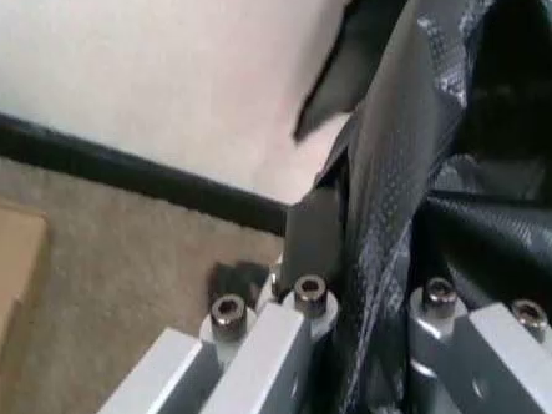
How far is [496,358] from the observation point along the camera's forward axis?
70 mm

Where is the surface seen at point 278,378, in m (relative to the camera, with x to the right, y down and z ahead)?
(0.001, 0.023, 0.073)

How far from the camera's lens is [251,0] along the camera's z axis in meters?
0.361

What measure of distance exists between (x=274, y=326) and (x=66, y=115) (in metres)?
0.437

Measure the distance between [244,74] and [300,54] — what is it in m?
0.059

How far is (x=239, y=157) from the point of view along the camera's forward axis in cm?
49.4

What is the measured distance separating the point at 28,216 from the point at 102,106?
0.350 feet

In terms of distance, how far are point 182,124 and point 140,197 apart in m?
0.115

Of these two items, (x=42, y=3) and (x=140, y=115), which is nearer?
(x=42, y=3)

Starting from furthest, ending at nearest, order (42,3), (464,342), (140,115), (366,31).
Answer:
1. (140,115)
2. (42,3)
3. (366,31)
4. (464,342)

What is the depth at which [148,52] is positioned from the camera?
1.307 ft

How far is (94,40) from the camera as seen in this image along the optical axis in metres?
0.390

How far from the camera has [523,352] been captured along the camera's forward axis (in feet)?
0.226

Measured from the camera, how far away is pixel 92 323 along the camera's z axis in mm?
451

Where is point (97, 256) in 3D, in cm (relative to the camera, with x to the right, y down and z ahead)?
(-20.0, 4.2, 48.0)

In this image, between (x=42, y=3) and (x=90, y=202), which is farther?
(x=90, y=202)

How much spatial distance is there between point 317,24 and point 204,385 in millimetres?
338

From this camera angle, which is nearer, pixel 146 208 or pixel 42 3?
pixel 42 3

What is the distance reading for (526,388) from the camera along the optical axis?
0.063 m

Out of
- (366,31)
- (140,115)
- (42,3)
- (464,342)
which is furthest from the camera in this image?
(140,115)

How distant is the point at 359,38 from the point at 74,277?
359 mm

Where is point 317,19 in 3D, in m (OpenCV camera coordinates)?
(0.039, -0.132, 0.376)

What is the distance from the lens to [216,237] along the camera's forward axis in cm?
54.8
